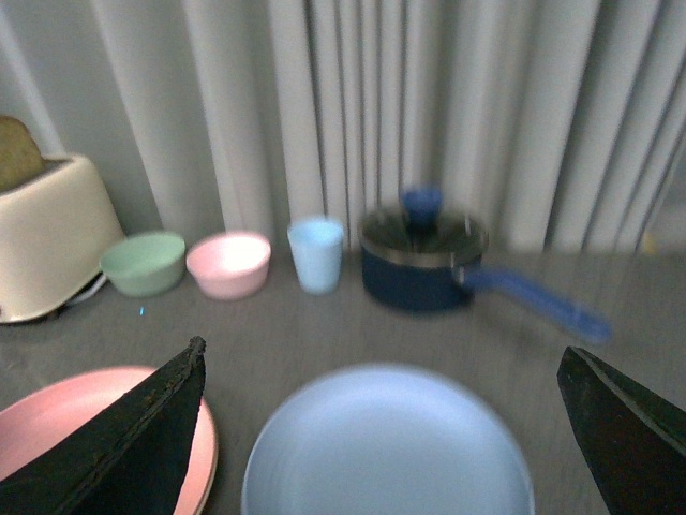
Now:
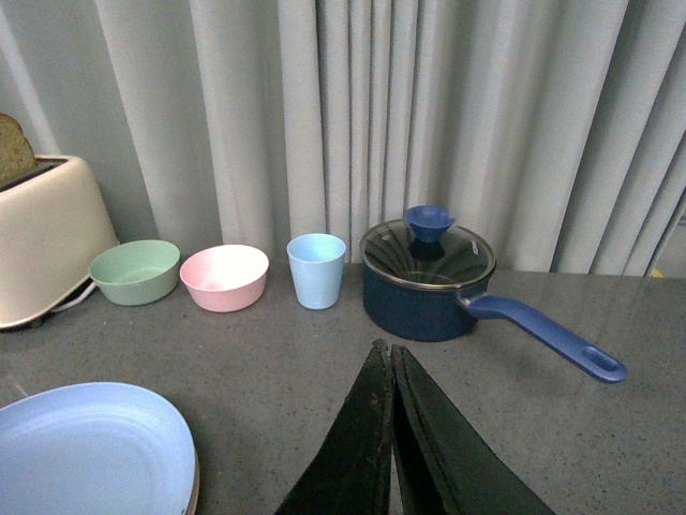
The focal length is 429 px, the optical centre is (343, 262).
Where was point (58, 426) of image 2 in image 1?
[80, 406]
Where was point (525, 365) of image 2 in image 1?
[519, 336]
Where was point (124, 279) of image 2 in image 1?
[134, 271]
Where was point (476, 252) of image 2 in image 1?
[469, 231]
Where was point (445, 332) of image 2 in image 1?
[442, 307]
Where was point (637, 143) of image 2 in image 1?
[621, 119]
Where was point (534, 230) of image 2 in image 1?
[526, 208]
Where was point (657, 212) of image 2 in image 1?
[644, 186]
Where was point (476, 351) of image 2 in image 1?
[472, 325]
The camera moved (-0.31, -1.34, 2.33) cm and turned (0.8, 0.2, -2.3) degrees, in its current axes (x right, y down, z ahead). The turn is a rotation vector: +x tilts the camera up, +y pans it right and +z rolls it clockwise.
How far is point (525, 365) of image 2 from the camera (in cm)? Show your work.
In image 1: (519, 336)
Lens distortion: small
With the camera's turn undone = (519, 336) rotated by (-0.8, -0.2, 2.3) degrees = (514, 349)
Shift in y = 349 - 365 = -16 px
Pixels from centre = 349 - 262 = 87 px
Depth = (focal length * move down - pixels from centre * move ahead) / shift = (429 * (-1.34) - 87 * 2.33) / (-16) = (-574.86 - 202.71) / (-16) = -777.57 / (-16) = 48.6 cm
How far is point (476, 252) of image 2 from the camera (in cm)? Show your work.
In image 1: (469, 231)
Lens distortion: small
With the camera's turn undone = (469, 231) rotated by (-0.8, -0.2, 2.3) degrees = (468, 242)
Shift in y = 242 - 252 = -10 px
Pixels from centre = 242 - 262 = -20 px
Depth = (focal length * move down - pixels from centre * move ahead) / shift = (429 * (-1.34) - (-20) * 2.33) / (-10) = (-574.86 - (-46.6)) / (-10) = -528.26 / (-10) = 52.8 cm
